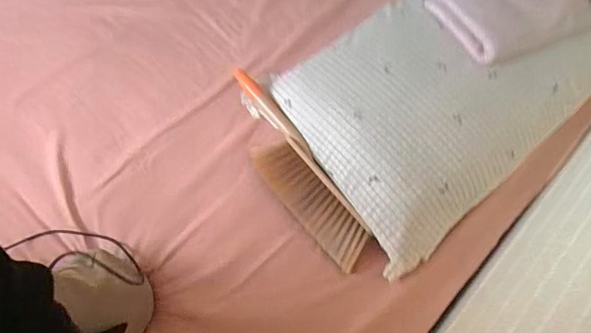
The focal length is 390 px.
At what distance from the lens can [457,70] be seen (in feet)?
2.469

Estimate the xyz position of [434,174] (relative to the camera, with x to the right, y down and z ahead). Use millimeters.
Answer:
(240, 14, 673)

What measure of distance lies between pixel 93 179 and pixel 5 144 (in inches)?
7.27

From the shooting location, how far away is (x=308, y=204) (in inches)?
28.37

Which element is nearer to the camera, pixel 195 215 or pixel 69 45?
pixel 195 215

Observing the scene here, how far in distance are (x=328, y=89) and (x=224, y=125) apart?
0.781ft

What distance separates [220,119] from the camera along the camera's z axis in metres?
0.814

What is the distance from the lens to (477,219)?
716mm

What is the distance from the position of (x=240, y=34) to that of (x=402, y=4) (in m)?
0.367

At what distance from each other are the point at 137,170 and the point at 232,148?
0.188m

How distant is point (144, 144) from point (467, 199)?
623 mm

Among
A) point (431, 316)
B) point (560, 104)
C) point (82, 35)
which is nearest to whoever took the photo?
point (431, 316)

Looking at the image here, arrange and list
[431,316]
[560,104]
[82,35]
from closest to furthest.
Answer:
[431,316] → [560,104] → [82,35]

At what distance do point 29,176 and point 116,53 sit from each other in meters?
0.304

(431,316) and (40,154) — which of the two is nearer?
(431,316)

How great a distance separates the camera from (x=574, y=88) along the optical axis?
0.760m

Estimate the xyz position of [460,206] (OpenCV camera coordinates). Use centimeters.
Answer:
(29.7, 7.1, 69.9)

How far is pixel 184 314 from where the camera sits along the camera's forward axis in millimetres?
681

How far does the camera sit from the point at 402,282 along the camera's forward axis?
67.7 centimetres

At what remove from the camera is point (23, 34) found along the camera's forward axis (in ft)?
2.794

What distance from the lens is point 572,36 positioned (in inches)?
29.24

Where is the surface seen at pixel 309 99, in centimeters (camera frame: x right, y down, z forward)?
(2.6, -12.6, 72.9)
